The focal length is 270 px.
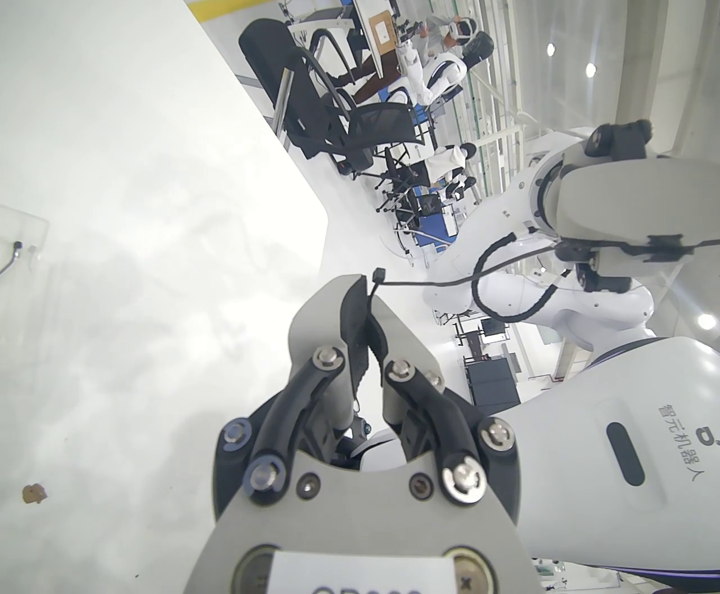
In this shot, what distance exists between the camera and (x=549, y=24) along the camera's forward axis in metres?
3.876

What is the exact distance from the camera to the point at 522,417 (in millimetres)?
409

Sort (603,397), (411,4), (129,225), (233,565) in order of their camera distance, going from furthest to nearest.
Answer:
(411,4)
(603,397)
(129,225)
(233,565)

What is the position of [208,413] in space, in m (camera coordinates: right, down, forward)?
(-0.156, 0.116, 0.260)

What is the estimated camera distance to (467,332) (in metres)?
6.566

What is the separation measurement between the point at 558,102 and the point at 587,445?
21.985 feet

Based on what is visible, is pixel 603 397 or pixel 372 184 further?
pixel 372 184

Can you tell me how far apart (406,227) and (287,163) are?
4266 millimetres

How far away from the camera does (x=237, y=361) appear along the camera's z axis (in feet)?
1.007

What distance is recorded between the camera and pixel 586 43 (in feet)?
11.775

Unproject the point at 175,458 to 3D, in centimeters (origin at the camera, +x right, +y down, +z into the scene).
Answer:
(-16.5, 13.9, 22.2)

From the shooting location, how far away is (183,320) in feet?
0.859

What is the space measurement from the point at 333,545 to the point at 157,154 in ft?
1.226

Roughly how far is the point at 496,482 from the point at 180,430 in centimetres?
27.1

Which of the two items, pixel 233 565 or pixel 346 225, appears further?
pixel 346 225

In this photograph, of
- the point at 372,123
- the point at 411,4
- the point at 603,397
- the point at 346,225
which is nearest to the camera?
the point at 603,397

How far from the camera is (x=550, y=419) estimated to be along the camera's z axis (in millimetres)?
370

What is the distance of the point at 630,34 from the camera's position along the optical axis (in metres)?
3.058

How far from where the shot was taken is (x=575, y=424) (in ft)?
1.117

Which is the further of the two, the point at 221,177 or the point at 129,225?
the point at 221,177

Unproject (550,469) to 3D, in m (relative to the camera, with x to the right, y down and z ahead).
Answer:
(0.238, 0.225, 0.333)

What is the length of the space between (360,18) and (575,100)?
504.1 cm

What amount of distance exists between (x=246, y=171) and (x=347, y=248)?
2.382 metres
